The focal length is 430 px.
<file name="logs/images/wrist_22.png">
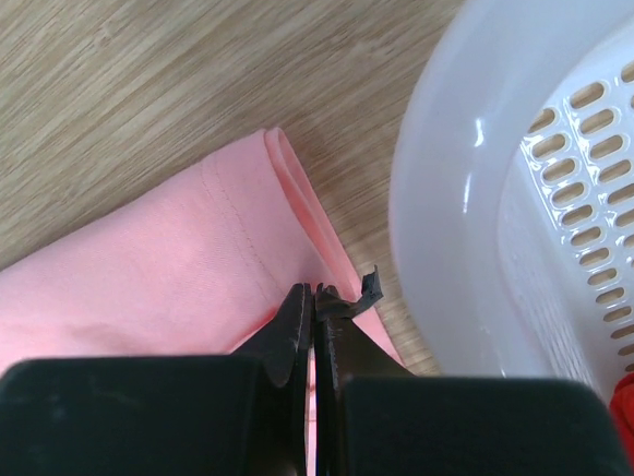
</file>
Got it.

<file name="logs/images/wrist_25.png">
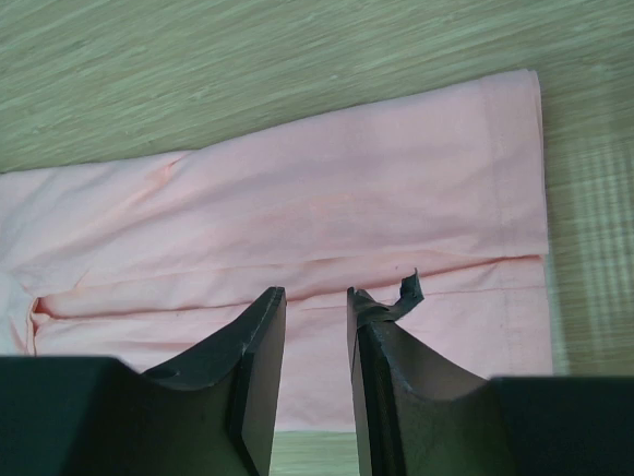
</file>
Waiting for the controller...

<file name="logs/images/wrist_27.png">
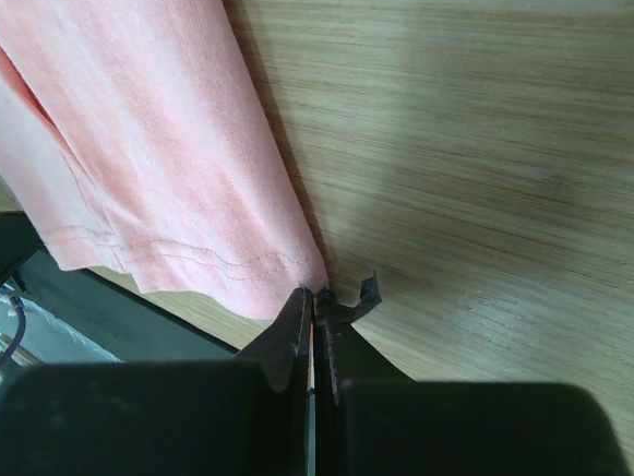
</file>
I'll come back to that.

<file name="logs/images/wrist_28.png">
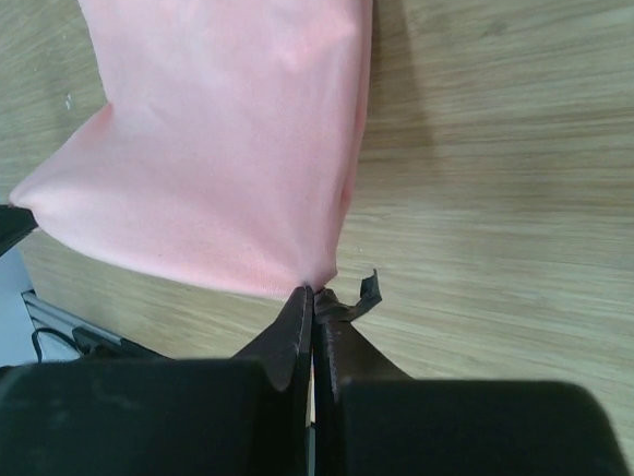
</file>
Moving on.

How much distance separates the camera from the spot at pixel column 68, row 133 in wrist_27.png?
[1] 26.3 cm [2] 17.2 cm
2
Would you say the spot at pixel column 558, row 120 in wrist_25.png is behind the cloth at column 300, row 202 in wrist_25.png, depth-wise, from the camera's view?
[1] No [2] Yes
1
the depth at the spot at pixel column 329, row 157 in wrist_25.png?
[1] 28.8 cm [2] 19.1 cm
1
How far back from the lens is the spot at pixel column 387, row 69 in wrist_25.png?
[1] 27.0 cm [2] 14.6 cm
1
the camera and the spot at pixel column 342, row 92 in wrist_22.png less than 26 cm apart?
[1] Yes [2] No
1
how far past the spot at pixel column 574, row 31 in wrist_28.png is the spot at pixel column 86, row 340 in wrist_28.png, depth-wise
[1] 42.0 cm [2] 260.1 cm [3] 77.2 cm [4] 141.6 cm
1
